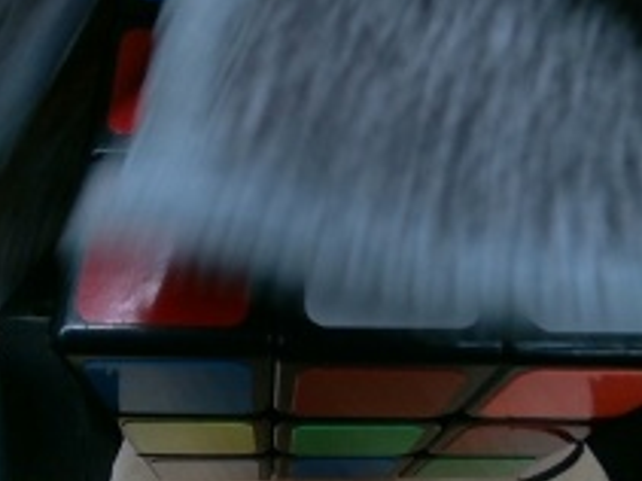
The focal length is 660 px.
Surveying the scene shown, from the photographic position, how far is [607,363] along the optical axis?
6.5 cm

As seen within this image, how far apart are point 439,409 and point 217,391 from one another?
0.082 feet

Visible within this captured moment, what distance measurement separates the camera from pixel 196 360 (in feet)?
0.204

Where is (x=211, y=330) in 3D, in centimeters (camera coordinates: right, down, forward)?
(-1.1, 0.9, 6.3)

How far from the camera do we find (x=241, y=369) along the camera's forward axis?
64mm

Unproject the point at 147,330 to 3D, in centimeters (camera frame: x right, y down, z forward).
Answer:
(-1.7, 0.9, 6.2)

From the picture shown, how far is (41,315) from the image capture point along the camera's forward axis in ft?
0.217

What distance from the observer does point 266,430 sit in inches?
3.16

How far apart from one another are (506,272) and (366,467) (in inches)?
1.81

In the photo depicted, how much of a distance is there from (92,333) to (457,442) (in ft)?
0.161

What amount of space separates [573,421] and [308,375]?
0.034m

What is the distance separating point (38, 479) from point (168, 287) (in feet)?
0.100

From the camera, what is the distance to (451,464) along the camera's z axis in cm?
9.5

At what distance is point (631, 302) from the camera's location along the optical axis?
65 millimetres

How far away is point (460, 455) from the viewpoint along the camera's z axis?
0.091 meters

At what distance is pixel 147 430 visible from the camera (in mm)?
80

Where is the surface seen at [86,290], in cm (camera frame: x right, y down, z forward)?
(-2.3, 0.5, 6.4)
